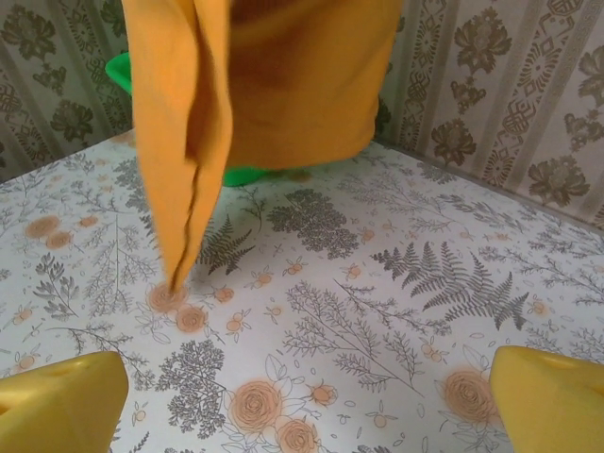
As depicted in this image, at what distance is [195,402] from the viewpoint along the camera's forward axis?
0.968 feet

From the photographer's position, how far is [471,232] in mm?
428

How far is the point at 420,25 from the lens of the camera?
0.478 meters

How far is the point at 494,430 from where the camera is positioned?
27.4cm

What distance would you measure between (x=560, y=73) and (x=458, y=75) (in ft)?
0.378

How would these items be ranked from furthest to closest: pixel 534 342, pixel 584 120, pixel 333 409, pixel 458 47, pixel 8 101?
pixel 8 101, pixel 458 47, pixel 584 120, pixel 534 342, pixel 333 409

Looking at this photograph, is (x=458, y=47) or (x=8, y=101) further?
(x=8, y=101)

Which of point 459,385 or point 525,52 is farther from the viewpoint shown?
point 525,52

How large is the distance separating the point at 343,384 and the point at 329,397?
1.6 centimetres

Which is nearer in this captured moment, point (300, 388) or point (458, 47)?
point (300, 388)

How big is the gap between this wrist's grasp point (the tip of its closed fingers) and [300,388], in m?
0.230

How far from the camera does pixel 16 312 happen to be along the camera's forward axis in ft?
1.188

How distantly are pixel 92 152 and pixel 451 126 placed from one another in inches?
21.52

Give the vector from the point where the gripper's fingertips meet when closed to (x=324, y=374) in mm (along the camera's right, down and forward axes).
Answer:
(15, 89, 217)

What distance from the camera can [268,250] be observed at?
0.414 metres

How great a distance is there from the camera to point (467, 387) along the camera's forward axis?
0.979 ft

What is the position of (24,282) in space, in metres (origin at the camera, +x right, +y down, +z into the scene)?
(-0.301, 0.060, 0.390)

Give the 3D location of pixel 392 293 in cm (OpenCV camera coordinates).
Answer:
(8.7, 6.8, 36.8)

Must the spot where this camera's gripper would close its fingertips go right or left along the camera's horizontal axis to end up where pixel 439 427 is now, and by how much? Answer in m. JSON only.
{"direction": "right", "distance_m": 0.101}

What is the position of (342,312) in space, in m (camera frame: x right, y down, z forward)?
(0.036, 0.083, 0.353)

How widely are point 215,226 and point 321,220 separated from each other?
0.421 feet

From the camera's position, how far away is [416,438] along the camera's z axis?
0.272m

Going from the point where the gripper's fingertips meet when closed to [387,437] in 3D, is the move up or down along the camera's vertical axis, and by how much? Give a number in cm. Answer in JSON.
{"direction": "down", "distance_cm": 12.2}

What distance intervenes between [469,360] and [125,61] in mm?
656

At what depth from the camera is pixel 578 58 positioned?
0.382 m

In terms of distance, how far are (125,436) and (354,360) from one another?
18.9cm

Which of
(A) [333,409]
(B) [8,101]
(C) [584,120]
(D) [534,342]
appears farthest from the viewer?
(B) [8,101]
